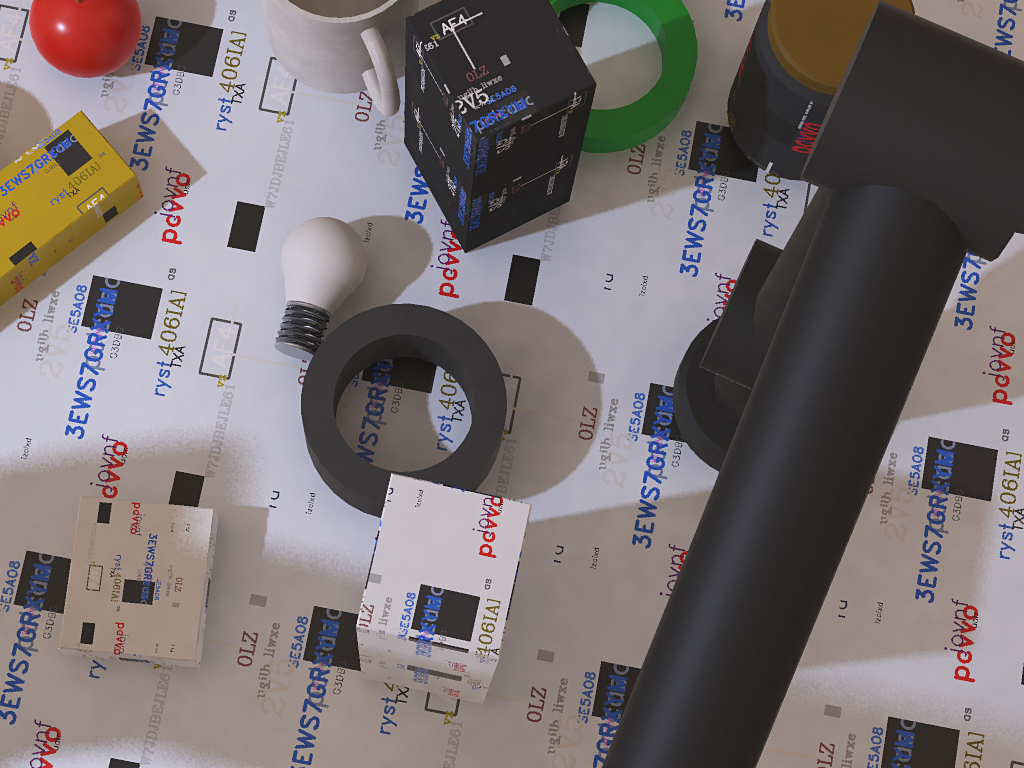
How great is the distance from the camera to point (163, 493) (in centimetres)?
126.3

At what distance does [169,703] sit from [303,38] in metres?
0.37

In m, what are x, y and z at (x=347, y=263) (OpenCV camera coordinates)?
(-0.090, -0.066, 1.256)

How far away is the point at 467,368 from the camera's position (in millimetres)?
1239

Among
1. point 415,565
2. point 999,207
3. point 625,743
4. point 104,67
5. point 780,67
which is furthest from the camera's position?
point 104,67

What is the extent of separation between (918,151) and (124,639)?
57.8cm

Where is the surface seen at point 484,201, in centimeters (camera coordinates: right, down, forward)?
(-1.5, -9.8, 122.8)

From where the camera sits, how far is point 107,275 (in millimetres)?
1291

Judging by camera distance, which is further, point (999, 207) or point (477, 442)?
point (477, 442)

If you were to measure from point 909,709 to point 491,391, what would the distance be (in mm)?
288

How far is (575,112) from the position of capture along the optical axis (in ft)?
3.82

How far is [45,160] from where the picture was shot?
4.154ft

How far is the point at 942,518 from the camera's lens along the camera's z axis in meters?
1.28

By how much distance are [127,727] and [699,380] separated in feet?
1.19

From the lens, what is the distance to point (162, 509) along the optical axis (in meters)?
1.23

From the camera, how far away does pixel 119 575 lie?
1.22 meters

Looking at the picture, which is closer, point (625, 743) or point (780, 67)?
point (625, 743)

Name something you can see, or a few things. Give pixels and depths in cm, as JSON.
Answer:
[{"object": "bulb", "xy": [317, 281], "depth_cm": 125.4}, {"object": "box", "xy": [139, 581], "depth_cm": 122.2}]
